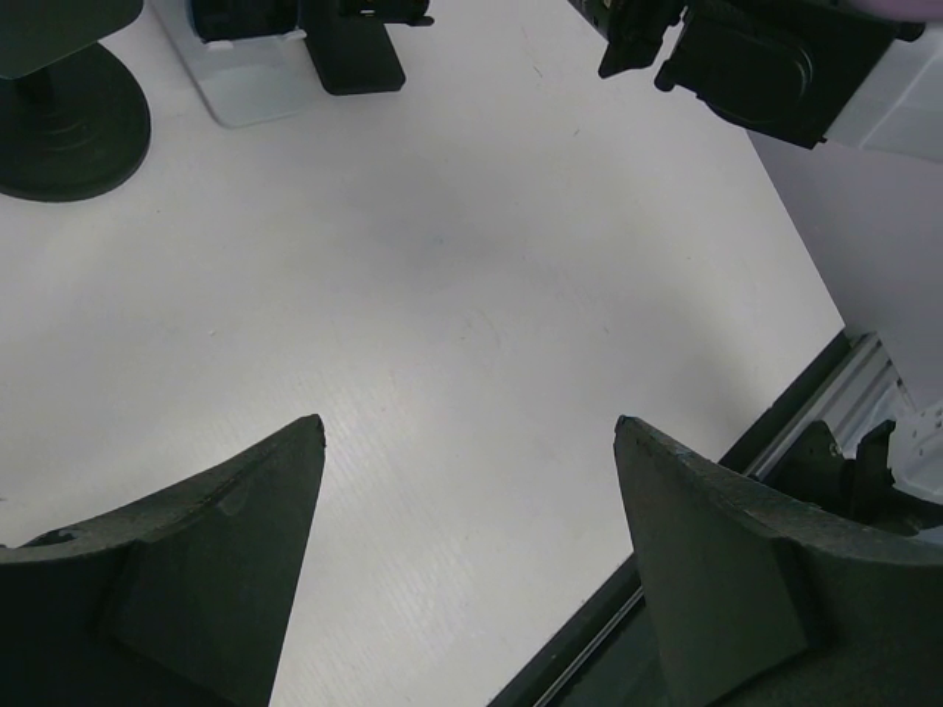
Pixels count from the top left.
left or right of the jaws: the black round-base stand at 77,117 Left, I think.
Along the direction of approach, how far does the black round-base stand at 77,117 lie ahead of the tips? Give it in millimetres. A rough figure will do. Approximately 238 mm.
